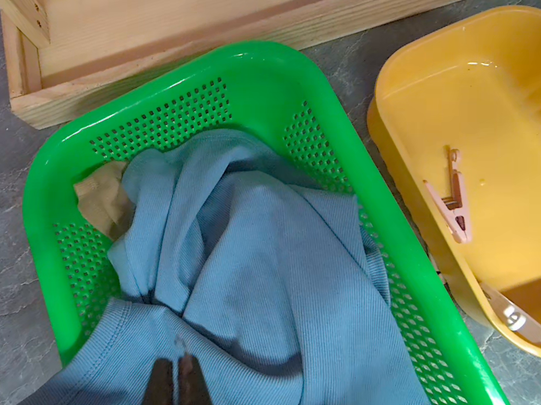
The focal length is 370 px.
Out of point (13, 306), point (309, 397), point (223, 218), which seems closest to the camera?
point (309, 397)

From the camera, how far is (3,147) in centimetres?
36.4

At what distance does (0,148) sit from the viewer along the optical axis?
14.31 inches

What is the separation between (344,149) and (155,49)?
9.33 inches

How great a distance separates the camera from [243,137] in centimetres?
35.6

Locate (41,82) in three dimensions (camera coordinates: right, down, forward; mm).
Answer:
(-265, -131, 369)

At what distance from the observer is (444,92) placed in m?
0.408

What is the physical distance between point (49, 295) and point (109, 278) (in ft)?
0.222

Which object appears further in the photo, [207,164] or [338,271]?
[207,164]

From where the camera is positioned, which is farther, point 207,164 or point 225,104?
point 225,104

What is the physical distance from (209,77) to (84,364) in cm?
22.9

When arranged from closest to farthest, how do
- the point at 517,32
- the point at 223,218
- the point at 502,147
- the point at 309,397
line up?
the point at 309,397
the point at 223,218
the point at 517,32
the point at 502,147

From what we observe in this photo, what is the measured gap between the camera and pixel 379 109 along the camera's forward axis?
33.7 centimetres

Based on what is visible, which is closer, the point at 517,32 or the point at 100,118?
the point at 100,118

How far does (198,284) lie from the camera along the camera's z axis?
288 mm

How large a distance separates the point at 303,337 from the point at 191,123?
0.653ft

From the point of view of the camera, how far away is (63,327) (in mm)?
257

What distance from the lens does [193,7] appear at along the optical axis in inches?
15.69

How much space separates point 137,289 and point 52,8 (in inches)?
13.38

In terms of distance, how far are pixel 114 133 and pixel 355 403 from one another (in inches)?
10.31

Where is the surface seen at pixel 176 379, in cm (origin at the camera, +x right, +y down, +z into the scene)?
(-2.3, 4.0, 9.0)

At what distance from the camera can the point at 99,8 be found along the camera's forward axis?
1.278ft

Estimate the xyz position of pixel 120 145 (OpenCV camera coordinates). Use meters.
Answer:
(-0.140, -0.050, 0.318)
